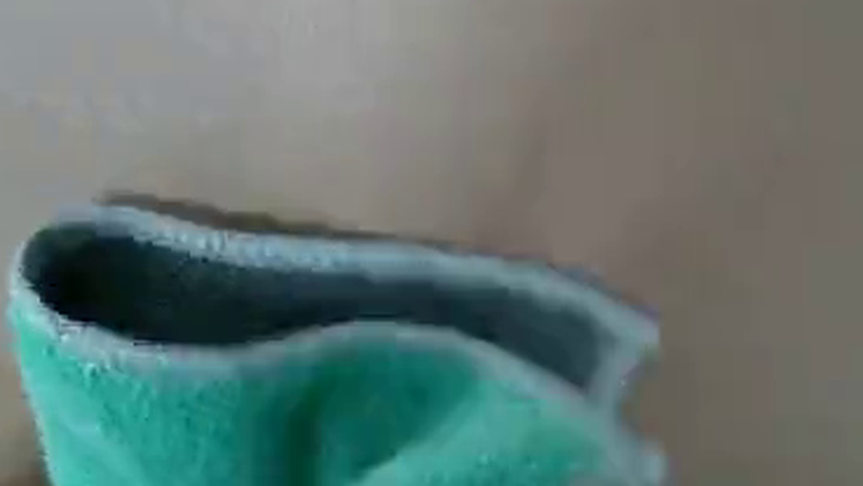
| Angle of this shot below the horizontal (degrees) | 62 deg |
